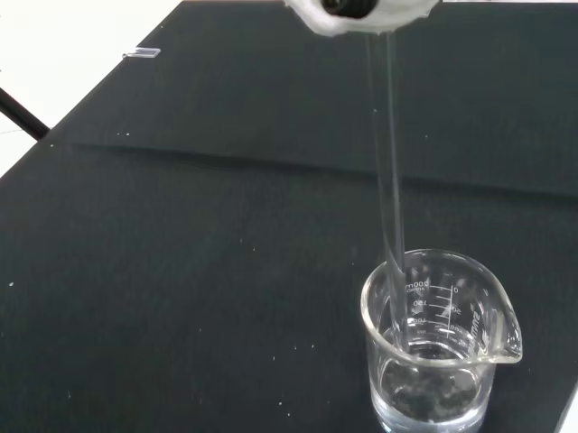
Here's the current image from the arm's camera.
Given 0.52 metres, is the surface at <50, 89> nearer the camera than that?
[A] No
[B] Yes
[A] No
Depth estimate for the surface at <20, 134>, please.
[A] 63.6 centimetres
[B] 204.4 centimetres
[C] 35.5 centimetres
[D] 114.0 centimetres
[A] 63.6 centimetres
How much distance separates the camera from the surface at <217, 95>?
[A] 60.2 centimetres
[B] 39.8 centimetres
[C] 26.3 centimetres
[A] 60.2 centimetres
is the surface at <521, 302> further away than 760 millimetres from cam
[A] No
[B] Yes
[A] No
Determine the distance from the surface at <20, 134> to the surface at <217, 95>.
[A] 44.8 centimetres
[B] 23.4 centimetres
[B] 23.4 centimetres
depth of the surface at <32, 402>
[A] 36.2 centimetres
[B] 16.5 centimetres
[A] 36.2 centimetres
